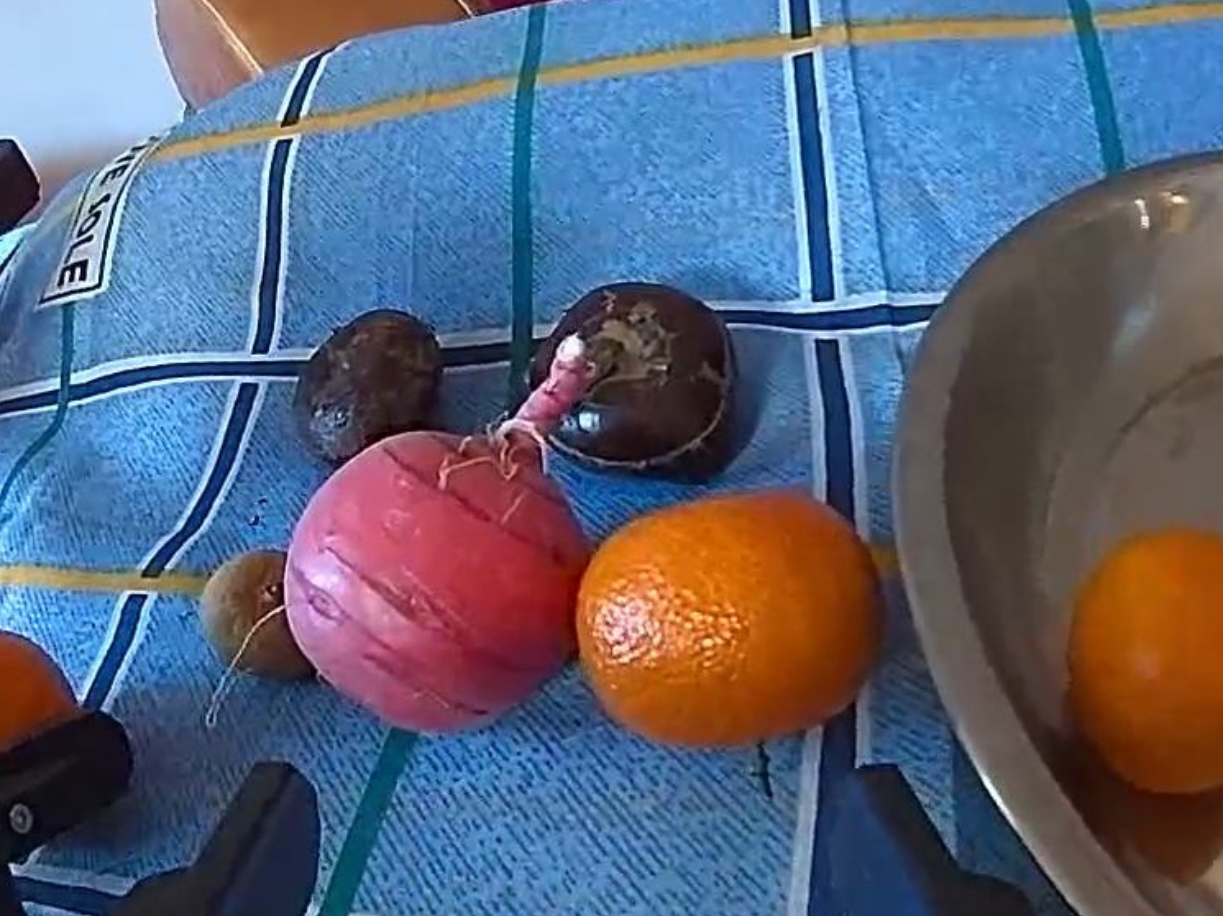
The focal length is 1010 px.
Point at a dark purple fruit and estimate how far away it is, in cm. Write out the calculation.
Location: (660, 407)
Edges: (625, 469), (656, 285)
Size in the image = √((656 − 625)² + (469 − 285)²) = 187 px
Physical size ≈ 4.0 cm
Depth = focal length × physical size / size in the image = 1010 × 4.0 / 187 = 21.6 cm
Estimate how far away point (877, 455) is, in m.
0.199
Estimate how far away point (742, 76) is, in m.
0.249
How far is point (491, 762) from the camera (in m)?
0.171
